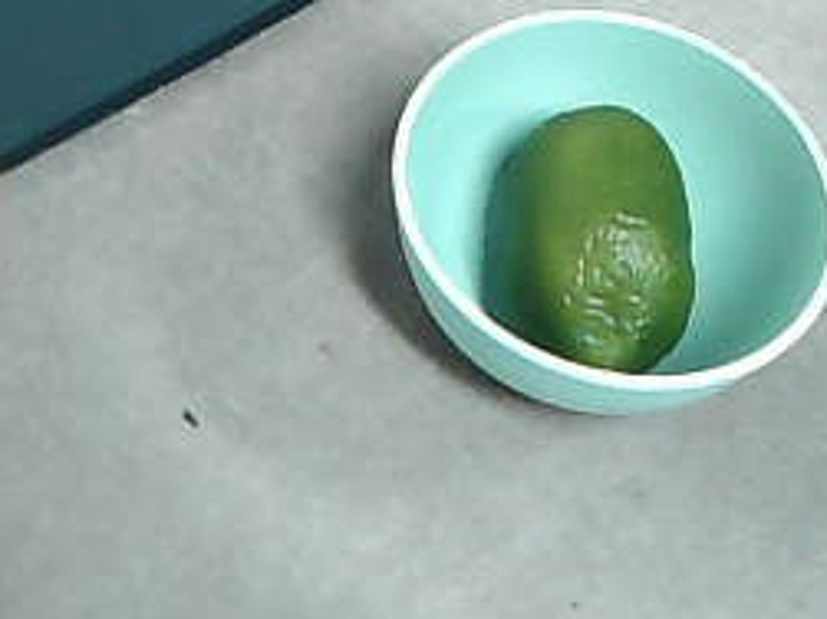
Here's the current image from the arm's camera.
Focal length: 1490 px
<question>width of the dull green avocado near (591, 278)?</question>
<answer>2.2 inches</answer>
